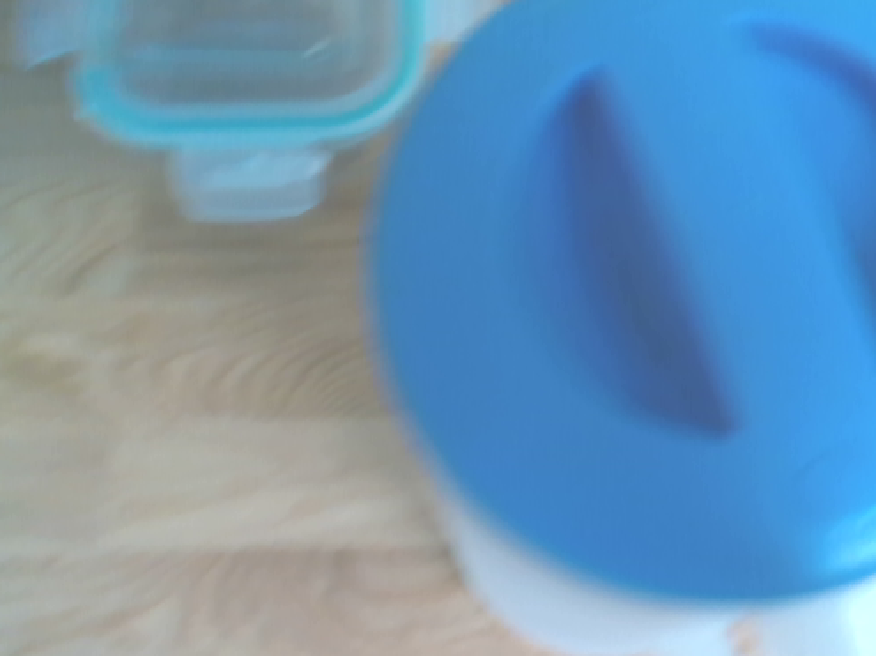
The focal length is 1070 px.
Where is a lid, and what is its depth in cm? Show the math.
Location: (236, 53)
Edges: (82, 53), (422, 53)
Size in the image = 422 − 82 = 340 px
True size ≈ 12.7 cm
Distance = focal length × true size ÷ size in the image = 1070 × 12.7 ÷ 340 = 40.0 cm
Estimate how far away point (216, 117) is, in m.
0.386
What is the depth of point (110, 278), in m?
0.438
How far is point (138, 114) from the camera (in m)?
0.386
